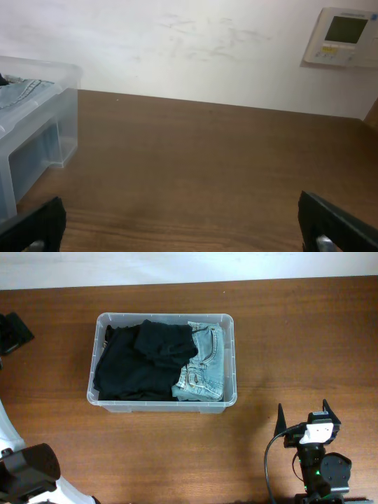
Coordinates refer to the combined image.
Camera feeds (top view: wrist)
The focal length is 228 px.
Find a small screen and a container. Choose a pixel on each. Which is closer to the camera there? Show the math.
Small screen: pixel (346, 35), depth: about 53.0 cm
Container: pixel (35, 140), depth: about 27.5 cm
Compare the depths: 27.5 < 53.0
Answer: container
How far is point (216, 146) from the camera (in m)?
0.444
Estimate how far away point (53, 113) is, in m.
0.288
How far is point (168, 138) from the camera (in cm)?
45.3
